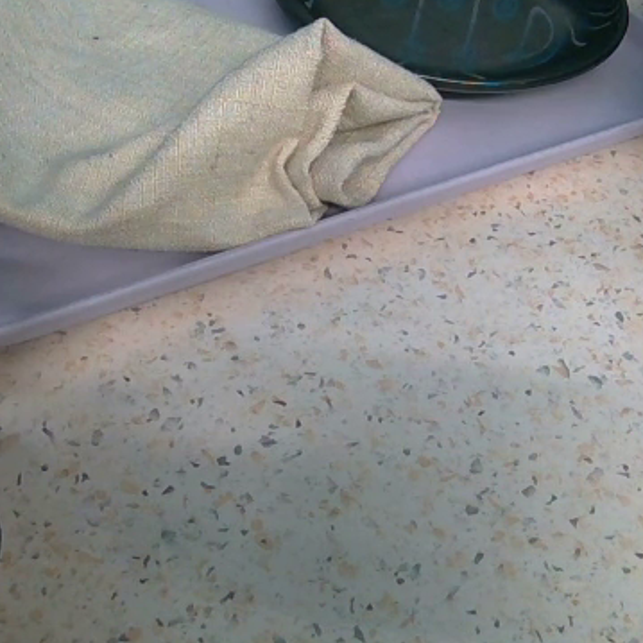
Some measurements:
Horizontally in the image, is the lavender tray at pixel x=606, y=102 on the left or the right of the folded cloth at pixel x=106, y=102?
right

As seen in this image, should the gripper go down or up to get clear of the folded cloth at pixel x=106, y=102?
down

